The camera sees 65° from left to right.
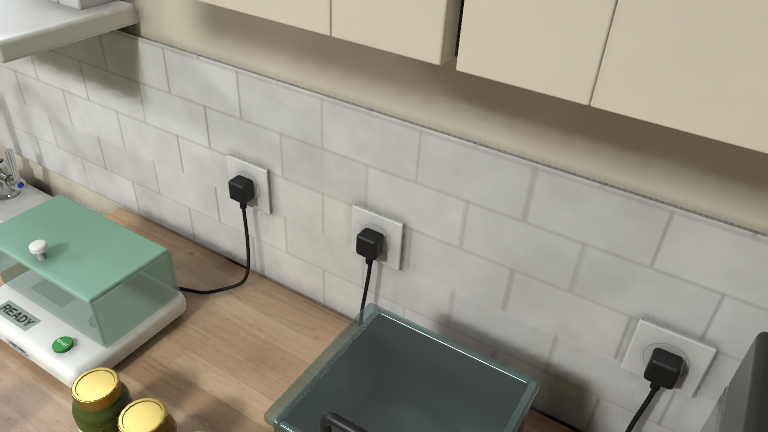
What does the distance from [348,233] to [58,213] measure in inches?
18.38

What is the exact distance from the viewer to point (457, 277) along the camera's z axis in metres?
0.83

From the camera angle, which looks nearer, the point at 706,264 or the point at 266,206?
the point at 706,264

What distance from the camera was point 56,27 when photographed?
2.715 feet

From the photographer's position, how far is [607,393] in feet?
2.59

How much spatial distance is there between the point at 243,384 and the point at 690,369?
596 mm

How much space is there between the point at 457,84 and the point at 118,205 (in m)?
0.85

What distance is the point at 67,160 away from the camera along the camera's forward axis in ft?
4.13

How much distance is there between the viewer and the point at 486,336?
856mm

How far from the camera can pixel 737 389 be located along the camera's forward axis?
534 mm

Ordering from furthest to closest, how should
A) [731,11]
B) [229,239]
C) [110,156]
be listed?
[110,156]
[229,239]
[731,11]

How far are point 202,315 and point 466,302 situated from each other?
0.45 meters

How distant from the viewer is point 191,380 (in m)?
0.90

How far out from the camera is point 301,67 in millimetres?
807

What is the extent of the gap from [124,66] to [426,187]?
57.0 cm

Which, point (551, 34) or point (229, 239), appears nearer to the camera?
point (551, 34)

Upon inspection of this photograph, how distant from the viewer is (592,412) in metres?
0.82

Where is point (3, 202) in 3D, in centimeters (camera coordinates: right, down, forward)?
(-82.6, -2.9, 131.8)

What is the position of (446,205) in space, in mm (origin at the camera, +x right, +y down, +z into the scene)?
(80, -14, 781)

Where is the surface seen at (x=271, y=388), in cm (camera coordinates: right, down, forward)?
(-16.5, 25.3, 89.0)

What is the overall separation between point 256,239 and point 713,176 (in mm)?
703

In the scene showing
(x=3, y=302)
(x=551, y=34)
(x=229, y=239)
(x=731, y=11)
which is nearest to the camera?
(x=731, y=11)
